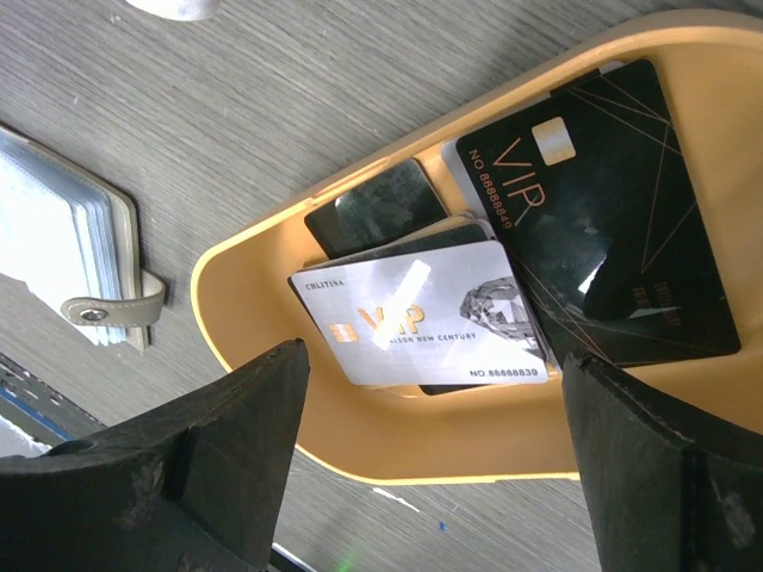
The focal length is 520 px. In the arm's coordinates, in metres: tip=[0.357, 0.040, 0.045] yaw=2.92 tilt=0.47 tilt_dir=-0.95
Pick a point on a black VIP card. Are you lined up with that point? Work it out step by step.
Black VIP card: pixel (622, 238)
Where the gripper would land: (458, 314)
Offset right in the picture ≈ 0.046 m
Offset up in the picture ≈ 0.033 m
Picture right, in the arm's axes = (cos(yaw), sin(yaw)) = (cos(2.92), sin(2.92)) = (-0.976, 0.220)
Picture up, in the arm's axes = (-sin(yaw), cos(yaw)) = (-0.220, -0.976)
Move = offset right × picture right + offset up × picture up = 0.046 × (-0.976, 0.220) + 0.033 × (-0.220, -0.976) = (-0.052, -0.022) m
Target = tip + move = (0.357, 0.040) + (-0.052, -0.022) = (0.305, 0.018) m
Length of the move = √((-0.052)² + (-0.022)²) = 0.056 m
Lined up (within 0.02 m)? 0.056 ≥ 0.02, so no
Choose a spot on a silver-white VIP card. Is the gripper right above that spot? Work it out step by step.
Silver-white VIP card: pixel (415, 319)
Where the gripper would land: (458, 314)
Offset right in the picture ≈ -0.015 m
Offset up in the picture ≈ -0.006 m
Picture right, in the arm's axes = (cos(yaw), sin(yaw)) = (cos(2.92), sin(2.92)) = (-0.976, 0.220)
Picture up, in the arm's axes = (-sin(yaw), cos(yaw)) = (-0.220, -0.976)
Move = offset right × picture right + offset up × picture up = -0.015 × (-0.976, 0.220) + (-0.006) × (-0.220, -0.976) = (0.016, 0.003) m
Target = tip + move = (0.357, 0.040) + (0.016, 0.003) = (0.373, 0.043) m
Length of the move = √(0.016² + 0.003²) = 0.016 m
Lined up (within 0.02 m)? 0.016 < 0.02, so yes
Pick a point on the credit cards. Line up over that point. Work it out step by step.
Credit cards: pixel (487, 257)
Where the gripper would land: (458, 314)
Offset right in the picture ≈ 0.009 m
Offset up in the picture ≈ 0.023 m
Picture right, in the arm's axes = (cos(yaw), sin(yaw)) = (cos(2.92), sin(2.92)) = (-0.976, 0.220)
Picture up, in the arm's axes = (-sin(yaw), cos(yaw)) = (-0.220, -0.976)
Move = offset right × picture right + offset up × picture up = 0.009 × (-0.976, 0.220) + 0.023 × (-0.220, -0.976) = (-0.014, -0.020) m
Target = tip + move = (0.357, 0.040) + (-0.014, -0.020) = (0.343, 0.020) m
Length of the move = √((-0.014)² + (-0.020)²) = 0.024 m
Lined up already (within 0.02 m)? 0.024 ≥ 0.02, so no
